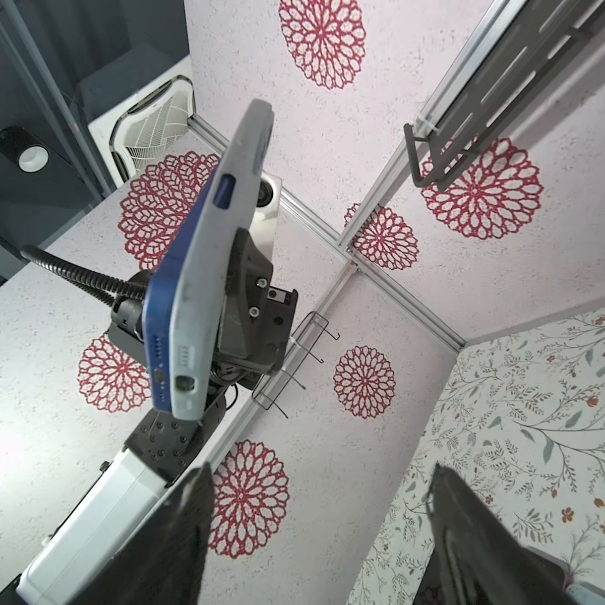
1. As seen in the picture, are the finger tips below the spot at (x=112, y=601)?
No.
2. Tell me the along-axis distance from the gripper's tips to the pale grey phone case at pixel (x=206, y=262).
I'd say 1.4 inches.
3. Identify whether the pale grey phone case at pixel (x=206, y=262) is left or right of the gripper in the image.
left
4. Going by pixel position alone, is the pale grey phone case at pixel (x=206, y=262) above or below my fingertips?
In the picture, the pale grey phone case at pixel (x=206, y=262) is above the fingertips.
